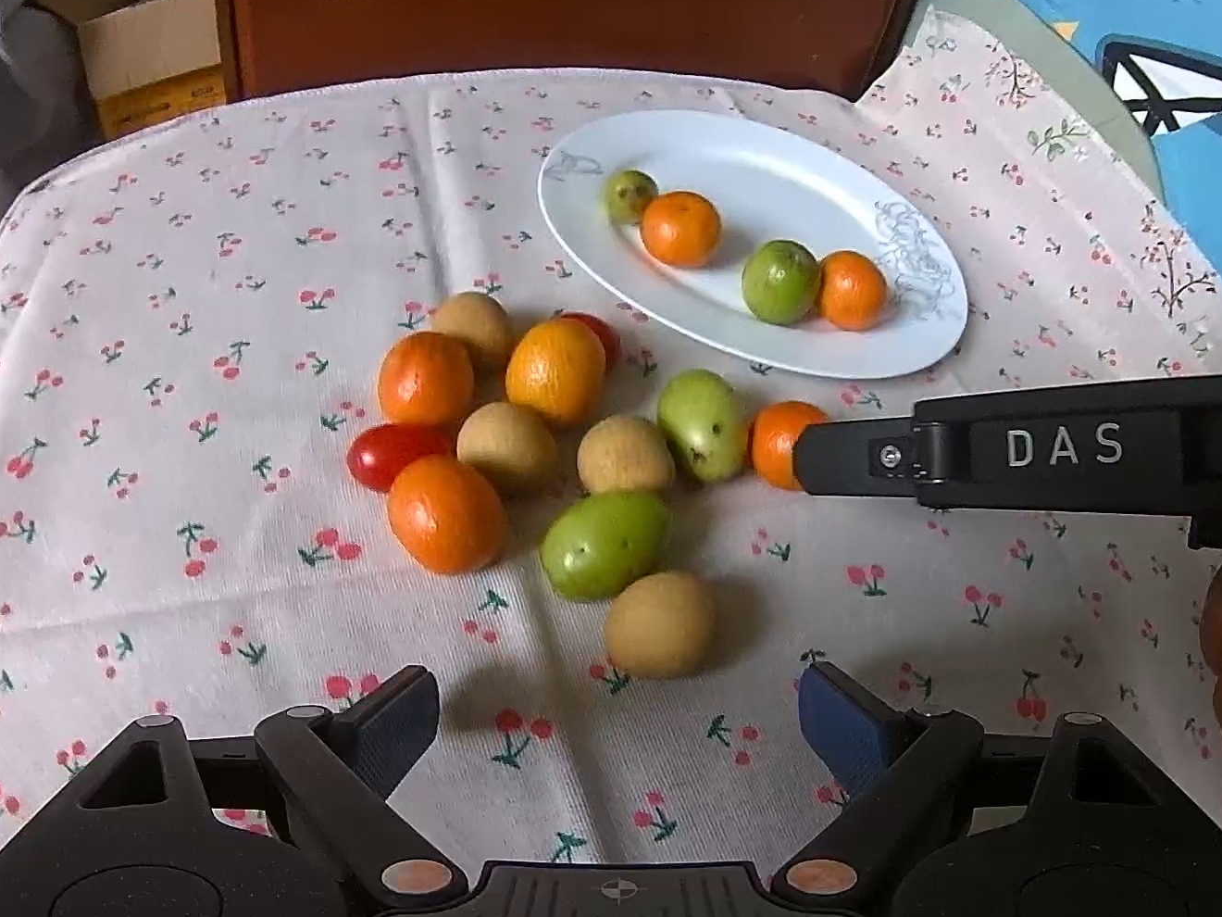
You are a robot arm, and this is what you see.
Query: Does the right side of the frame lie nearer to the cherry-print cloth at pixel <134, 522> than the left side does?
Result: no
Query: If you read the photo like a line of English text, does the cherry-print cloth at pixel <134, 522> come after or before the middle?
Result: before
